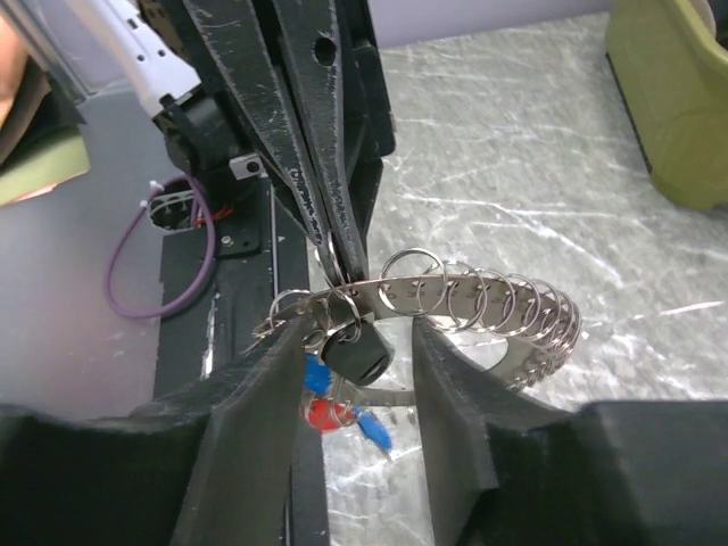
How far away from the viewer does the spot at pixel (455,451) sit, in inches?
Approximately 2.5 inches

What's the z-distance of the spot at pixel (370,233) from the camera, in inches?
Approximately 19.8 inches

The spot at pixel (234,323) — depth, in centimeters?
Approximately 45.3 centimeters

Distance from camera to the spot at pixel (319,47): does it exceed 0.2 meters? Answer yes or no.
No

